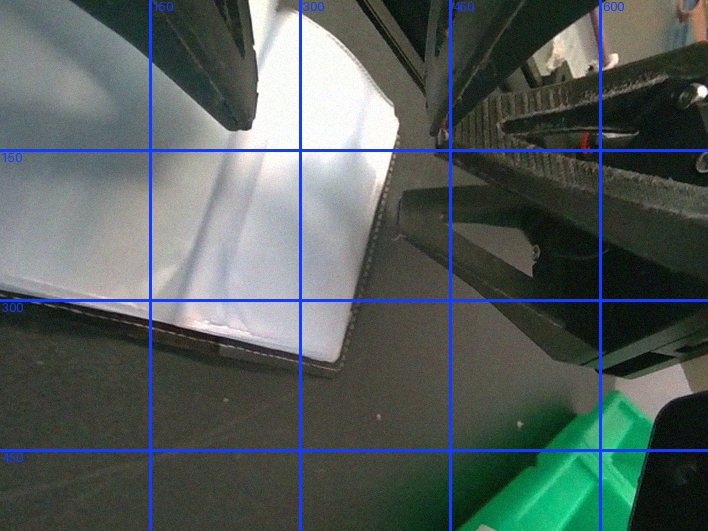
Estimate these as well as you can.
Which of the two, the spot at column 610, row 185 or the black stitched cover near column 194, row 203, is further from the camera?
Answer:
The black stitched cover near column 194, row 203, it's more distant.
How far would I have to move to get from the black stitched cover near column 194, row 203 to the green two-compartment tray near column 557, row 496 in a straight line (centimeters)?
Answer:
About 24.5 centimetres.
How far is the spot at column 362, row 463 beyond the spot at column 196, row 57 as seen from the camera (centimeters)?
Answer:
Roughly 12.3 centimetres.
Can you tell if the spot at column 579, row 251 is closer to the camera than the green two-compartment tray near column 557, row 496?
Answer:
yep
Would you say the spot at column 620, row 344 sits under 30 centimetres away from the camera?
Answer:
yep
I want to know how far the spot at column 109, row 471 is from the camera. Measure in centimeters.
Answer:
Estimated at 11.3 centimetres.
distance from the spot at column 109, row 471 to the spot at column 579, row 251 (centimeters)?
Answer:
Somewhere around 15.6 centimetres.
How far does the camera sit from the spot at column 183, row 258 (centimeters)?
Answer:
It's 12.3 centimetres away.
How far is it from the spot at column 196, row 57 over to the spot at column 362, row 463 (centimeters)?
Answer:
16.7 centimetres or so.
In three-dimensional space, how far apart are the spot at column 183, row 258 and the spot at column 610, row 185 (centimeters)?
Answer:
Estimated: 10.8 centimetres.
